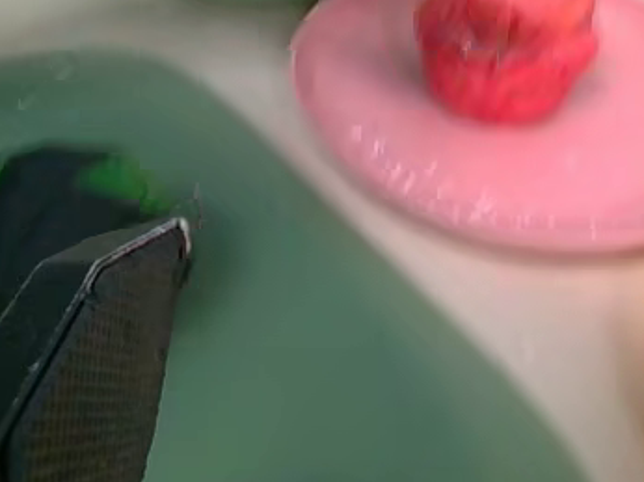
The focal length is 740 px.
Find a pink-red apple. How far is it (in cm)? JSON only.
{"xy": [507, 25], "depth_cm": 27.3}
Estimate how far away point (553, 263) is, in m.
0.261
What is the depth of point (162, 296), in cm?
9.0
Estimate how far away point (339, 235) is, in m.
0.261
